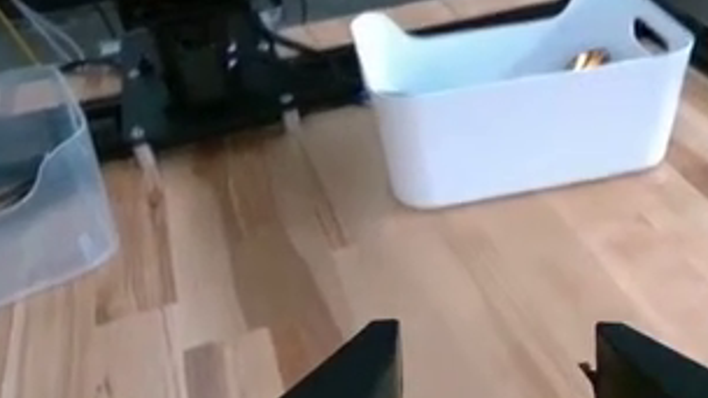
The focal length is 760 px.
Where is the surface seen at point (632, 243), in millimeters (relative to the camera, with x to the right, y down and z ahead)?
(157, 25, 409)

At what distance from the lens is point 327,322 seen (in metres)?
0.395

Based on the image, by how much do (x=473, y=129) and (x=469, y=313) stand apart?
0.108m

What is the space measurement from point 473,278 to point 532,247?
0.134 feet

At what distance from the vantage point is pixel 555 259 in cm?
40.8

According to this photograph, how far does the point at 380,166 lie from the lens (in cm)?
51.4

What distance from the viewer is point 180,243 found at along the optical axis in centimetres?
47.2

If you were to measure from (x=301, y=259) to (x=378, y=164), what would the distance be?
105mm

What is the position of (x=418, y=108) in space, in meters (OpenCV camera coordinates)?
(0.037, -0.050, 0.417)

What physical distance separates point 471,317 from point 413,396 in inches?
2.26

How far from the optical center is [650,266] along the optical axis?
0.390 m

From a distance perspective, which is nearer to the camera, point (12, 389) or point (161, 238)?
point (12, 389)

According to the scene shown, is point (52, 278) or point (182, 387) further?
point (52, 278)

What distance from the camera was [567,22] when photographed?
0.538 metres

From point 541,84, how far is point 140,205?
0.272 m

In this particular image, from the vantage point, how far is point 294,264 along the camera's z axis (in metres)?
0.438

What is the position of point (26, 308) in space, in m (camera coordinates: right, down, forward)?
(-0.181, 0.062, 0.441)

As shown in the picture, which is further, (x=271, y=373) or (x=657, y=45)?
(x=657, y=45)

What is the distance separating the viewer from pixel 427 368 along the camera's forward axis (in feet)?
1.168

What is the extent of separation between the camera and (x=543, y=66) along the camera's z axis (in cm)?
54.2

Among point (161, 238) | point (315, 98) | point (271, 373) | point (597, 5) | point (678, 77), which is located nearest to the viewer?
point (271, 373)

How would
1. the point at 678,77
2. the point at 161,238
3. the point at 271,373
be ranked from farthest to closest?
the point at 161,238 → the point at 678,77 → the point at 271,373

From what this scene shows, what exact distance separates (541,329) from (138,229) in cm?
26.2
